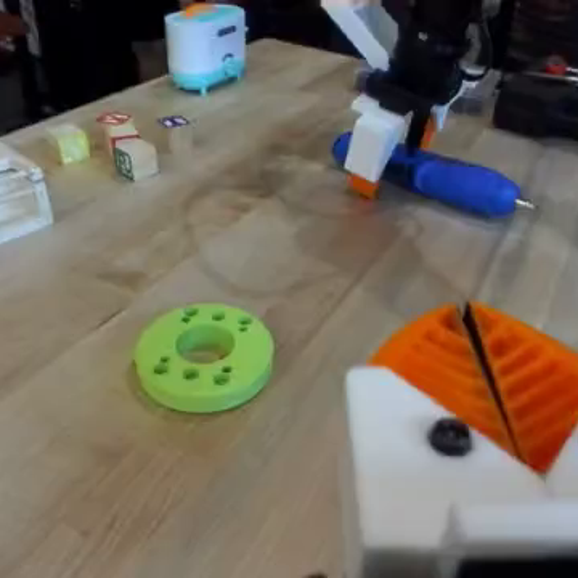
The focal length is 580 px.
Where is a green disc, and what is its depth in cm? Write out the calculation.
Position in the image: (204, 350)
Edges: (135, 358), (272, 358)
Apparent span = 272 - 135 = 137 px
Physical span ≈ 8.5 cm
Distance from the camera = focal length × physical span / apparent span = 580 × 8.5 / 137 = 36.0 cm
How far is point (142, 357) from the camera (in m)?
0.368
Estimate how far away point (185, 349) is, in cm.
39.2
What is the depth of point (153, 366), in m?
0.363
